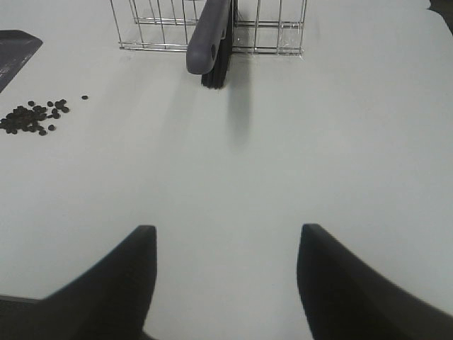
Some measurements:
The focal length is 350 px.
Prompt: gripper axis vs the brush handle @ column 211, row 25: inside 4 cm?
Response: No

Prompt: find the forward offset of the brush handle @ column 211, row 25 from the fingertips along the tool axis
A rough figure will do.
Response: 30 cm ahead.

